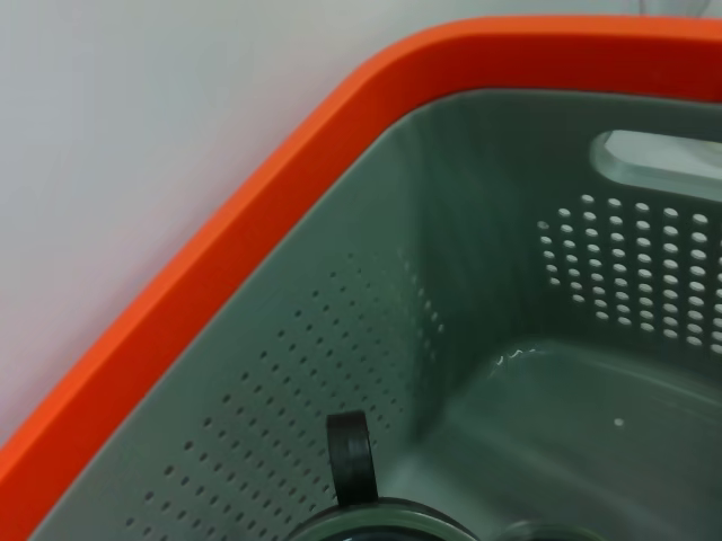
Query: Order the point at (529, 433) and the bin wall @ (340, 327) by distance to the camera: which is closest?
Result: It looks like the bin wall @ (340, 327) is nearer.
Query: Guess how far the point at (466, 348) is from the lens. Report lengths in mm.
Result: Approximately 347 millimeters.
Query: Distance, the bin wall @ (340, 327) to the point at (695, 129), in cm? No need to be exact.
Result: Around 14 centimeters.
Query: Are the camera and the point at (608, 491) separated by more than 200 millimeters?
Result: yep
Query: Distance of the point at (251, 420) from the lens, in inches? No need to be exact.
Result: The depth is 10 inches.
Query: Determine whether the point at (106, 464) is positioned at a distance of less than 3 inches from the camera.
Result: nope
